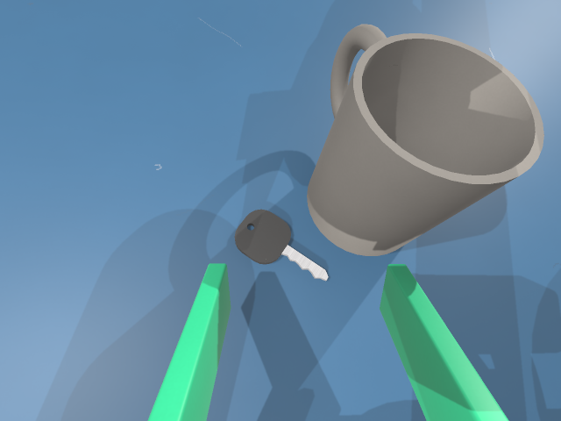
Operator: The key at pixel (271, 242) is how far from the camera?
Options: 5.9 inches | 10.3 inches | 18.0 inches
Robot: 5.9 inches
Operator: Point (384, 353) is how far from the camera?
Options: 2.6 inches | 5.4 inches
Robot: 5.4 inches
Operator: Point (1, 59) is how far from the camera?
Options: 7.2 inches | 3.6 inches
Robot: 7.2 inches
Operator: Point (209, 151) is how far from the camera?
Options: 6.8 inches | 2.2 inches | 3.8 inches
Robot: 6.8 inches
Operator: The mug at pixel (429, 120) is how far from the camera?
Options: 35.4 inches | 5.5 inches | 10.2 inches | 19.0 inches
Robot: 5.5 inches
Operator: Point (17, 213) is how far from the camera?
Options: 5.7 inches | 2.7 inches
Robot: 5.7 inches
